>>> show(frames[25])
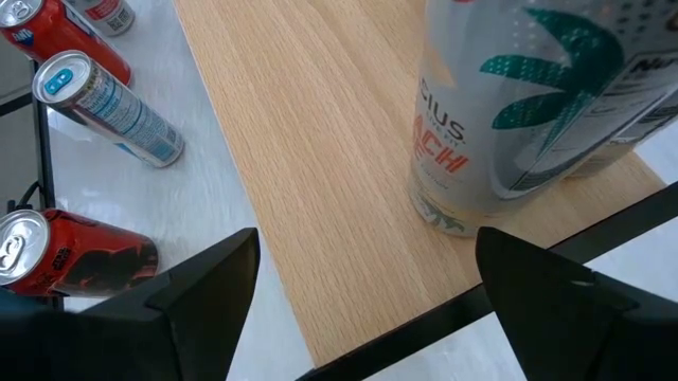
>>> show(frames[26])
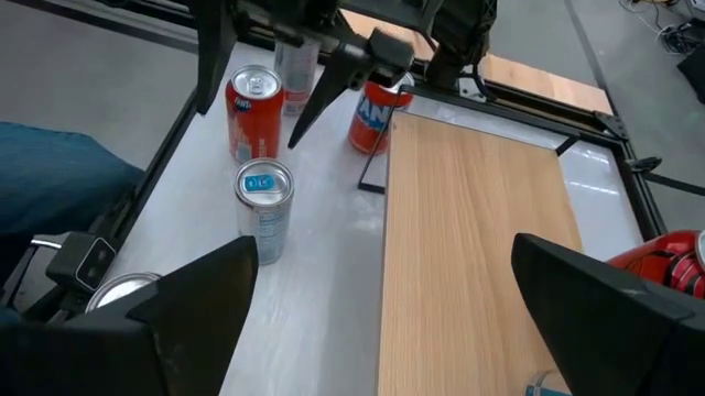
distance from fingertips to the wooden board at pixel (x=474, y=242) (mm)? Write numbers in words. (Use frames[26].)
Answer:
two hundred thirty millimetres
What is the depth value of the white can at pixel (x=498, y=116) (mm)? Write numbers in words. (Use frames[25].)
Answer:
eighty millimetres
